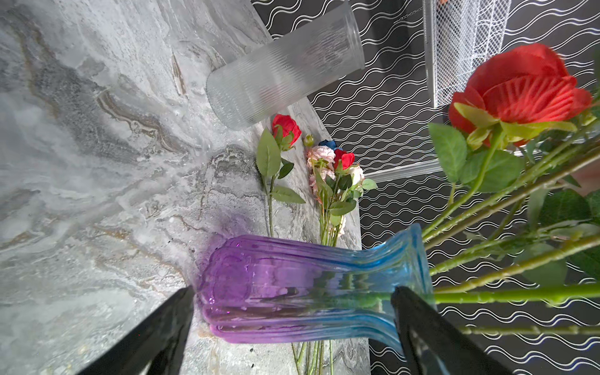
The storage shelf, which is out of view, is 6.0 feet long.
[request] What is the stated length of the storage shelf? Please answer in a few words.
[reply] 6.0 feet
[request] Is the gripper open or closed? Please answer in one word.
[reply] Open
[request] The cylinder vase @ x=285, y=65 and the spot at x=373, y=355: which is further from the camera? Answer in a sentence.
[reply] As for the cylinder vase @ x=285, y=65 and the spot at x=373, y=355, the farther away is the spot at x=373, y=355.
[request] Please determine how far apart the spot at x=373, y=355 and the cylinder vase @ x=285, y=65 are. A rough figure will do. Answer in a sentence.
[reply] The estimated distance from the cylinder vase @ x=285, y=65 to the spot at x=373, y=355 is 35 in.
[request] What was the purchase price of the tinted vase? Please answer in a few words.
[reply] The photo cannot show that.
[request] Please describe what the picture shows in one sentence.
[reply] A gripper is positioned around a purple and blue fluted vase on a marbled surface, with a frosted cylindrical vessel and several flowers, including red ones, nearby.
